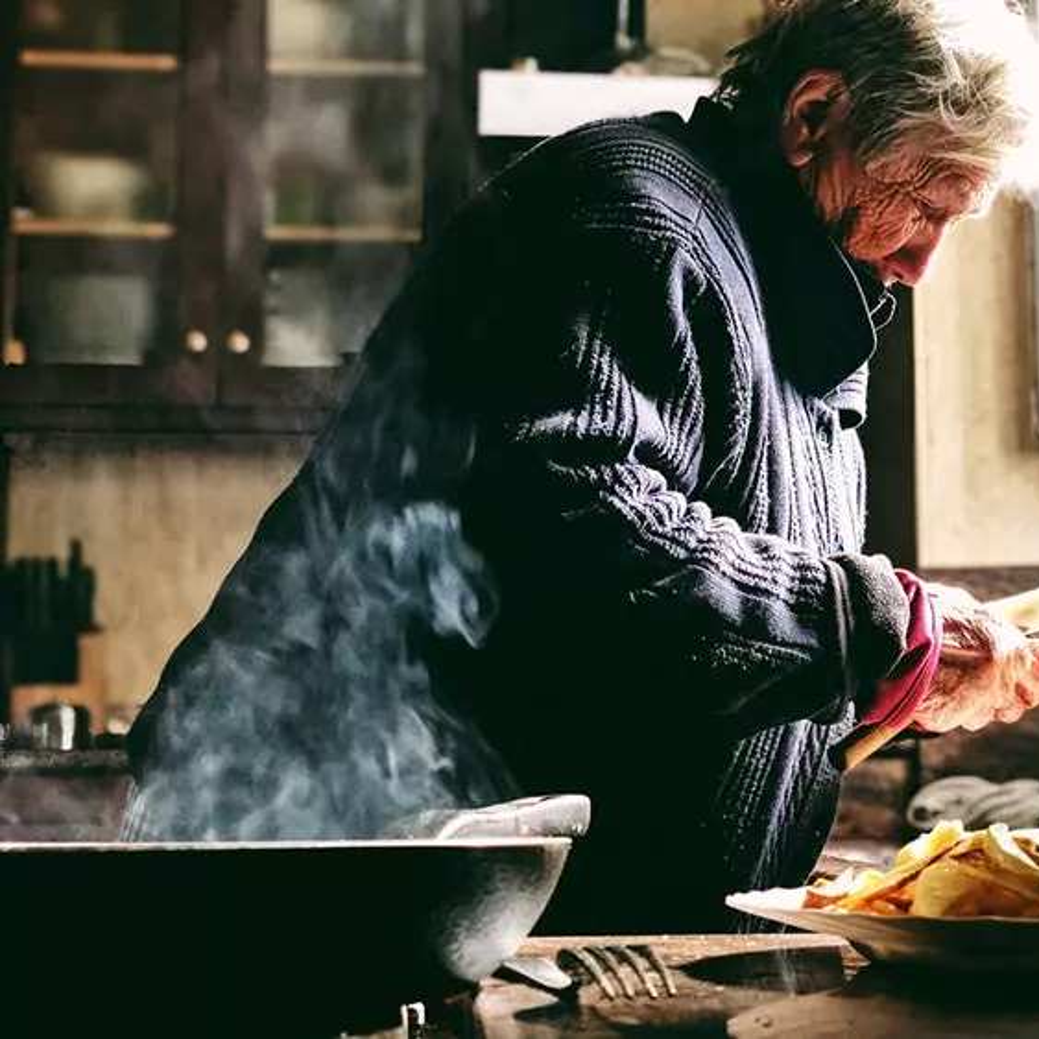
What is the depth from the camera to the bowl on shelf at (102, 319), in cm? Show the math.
Edges: (35, 318), (155, 318)
Physical size across the line of sight ≈ 24.7 cm
Size in pixels = 155 − 35 = 120 px
Focal length ≈ 1550 px
Distance from the camera = focal length × physical size / size in pixels = 1550 × 24.7 / 120 = 319.0 cm
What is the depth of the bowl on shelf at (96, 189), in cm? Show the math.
Edges: (29, 176), (149, 184)
Physical size across the line of sight ≈ 25.2 cm
Size in pixels = √((149 − 29)² + (184 − 176)²) = 120 px
Distance from the camera = focal length × physical size / size in pixels = 1550 × 25.2 / 120 = 325.5 cm
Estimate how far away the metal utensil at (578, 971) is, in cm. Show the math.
Edges: (503, 972), (672, 972)
Physical size across the line of sight ≈ 9.3 cm
Size in pixels = 672 − 503 = 169 px
Distance from the camera = focal length × physical size / size in pixels = 1550 × 9.3 / 169 = 85.3 cm
